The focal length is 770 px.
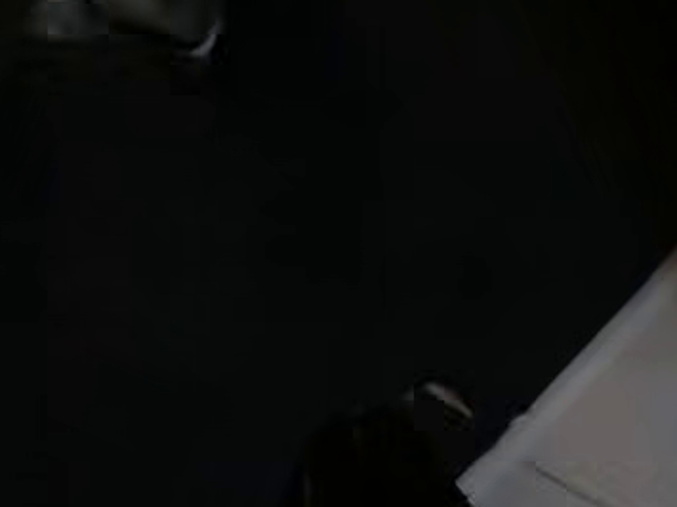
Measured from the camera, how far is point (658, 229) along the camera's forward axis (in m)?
0.570

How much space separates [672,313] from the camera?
0.560 metres

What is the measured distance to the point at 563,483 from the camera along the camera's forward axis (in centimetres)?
56.7

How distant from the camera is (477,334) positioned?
23.00 inches

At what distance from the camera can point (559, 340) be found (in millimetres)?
589

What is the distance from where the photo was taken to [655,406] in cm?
55.7

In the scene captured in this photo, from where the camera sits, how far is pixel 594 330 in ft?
1.923

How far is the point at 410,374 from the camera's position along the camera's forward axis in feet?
1.934

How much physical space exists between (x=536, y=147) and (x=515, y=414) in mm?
203

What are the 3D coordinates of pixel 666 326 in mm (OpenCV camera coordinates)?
(229, 52, 555)

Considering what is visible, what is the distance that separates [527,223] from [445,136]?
0.287 ft

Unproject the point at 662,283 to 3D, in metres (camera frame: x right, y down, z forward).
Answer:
(0.233, 0.022, 0.573)

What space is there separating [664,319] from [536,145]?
0.152m

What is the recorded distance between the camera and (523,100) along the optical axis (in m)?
0.541

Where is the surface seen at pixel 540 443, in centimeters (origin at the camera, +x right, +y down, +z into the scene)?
(14.6, 13.8, 56.5)
